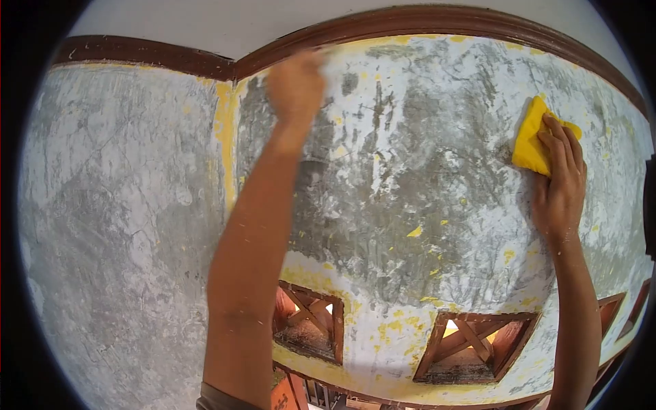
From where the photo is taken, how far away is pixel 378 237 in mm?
285

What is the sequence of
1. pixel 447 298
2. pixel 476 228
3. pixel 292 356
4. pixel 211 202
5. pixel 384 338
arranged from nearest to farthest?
pixel 476 228 < pixel 447 298 < pixel 384 338 < pixel 211 202 < pixel 292 356

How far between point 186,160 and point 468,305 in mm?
510

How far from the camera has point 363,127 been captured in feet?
0.88

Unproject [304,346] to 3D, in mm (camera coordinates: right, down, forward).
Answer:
(-82, 324, 405)

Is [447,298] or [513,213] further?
[447,298]

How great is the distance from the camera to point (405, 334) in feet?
0.95

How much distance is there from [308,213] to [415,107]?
219 millimetres

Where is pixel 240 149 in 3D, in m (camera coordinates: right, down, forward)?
(-0.195, -0.112, 0.369)

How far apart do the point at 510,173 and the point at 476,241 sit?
0.328 feet

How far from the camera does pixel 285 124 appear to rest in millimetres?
238

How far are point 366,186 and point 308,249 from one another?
14.1 cm

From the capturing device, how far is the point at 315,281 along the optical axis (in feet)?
1.12

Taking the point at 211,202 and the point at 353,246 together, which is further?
the point at 211,202

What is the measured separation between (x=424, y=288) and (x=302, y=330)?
0.35m

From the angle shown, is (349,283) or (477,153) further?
(349,283)

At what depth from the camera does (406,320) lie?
28.5cm

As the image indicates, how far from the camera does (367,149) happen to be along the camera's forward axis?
0.893 feet

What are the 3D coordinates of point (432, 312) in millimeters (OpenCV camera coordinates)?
(140, 160, 265)

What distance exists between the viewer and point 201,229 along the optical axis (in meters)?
0.33

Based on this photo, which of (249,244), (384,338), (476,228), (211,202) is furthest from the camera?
(211,202)

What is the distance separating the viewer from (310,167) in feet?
1.02

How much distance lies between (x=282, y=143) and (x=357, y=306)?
0.890 ft
